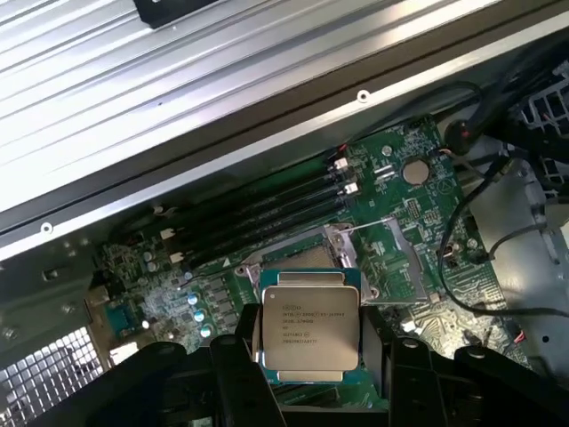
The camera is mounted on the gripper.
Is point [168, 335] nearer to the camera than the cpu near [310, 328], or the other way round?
the cpu near [310, 328]
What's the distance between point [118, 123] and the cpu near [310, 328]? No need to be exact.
272 millimeters
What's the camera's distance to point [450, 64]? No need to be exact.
131 millimeters
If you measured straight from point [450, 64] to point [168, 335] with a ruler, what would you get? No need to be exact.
270 millimeters
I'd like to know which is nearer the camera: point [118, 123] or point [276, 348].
point [276, 348]
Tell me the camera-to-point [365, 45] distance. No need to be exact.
303 millimeters
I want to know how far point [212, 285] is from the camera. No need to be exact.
288 millimeters
